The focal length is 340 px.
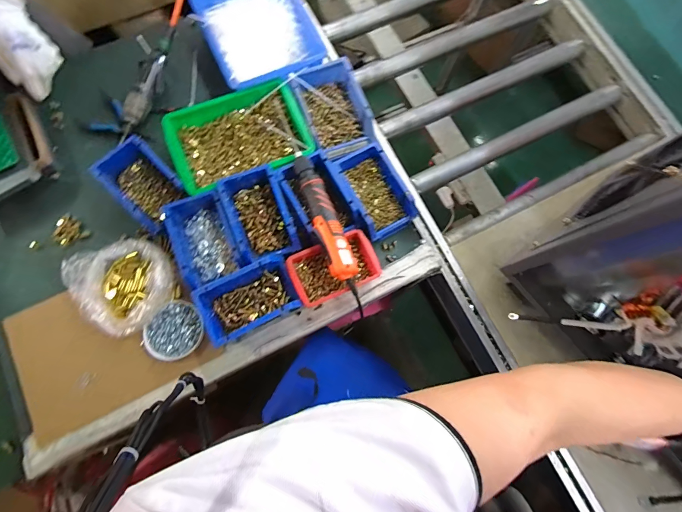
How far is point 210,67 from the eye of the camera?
0.77 metres

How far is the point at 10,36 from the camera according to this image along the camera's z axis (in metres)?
0.58

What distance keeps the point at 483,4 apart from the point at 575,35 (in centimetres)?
37.8

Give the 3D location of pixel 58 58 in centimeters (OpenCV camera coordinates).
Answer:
(-55.2, -38.5, 65.6)

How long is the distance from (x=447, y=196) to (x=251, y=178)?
23.24 inches

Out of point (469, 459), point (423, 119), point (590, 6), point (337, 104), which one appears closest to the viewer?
point (469, 459)

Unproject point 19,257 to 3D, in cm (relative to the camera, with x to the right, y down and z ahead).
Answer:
(-58.6, 0.4, 61.1)

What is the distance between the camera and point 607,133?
1.42 m

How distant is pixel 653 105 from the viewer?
0.80 metres

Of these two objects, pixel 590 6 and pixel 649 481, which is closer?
pixel 649 481

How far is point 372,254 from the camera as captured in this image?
605 millimetres

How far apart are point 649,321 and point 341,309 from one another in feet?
1.49

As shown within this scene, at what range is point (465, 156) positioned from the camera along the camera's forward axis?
2.466 feet

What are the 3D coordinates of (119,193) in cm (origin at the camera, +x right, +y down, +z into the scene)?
(-40.4, -11.4, 61.3)

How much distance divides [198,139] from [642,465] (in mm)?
1007

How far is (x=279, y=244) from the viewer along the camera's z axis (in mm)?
630

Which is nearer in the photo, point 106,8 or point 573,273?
point 573,273

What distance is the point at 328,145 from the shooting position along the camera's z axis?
0.67 metres

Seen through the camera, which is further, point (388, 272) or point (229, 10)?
point (229, 10)

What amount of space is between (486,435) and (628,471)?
629mm

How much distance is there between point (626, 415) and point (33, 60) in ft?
3.22

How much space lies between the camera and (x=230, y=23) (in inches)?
28.24

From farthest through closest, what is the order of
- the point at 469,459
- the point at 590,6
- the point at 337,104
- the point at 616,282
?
the point at 590,6, the point at 337,104, the point at 616,282, the point at 469,459
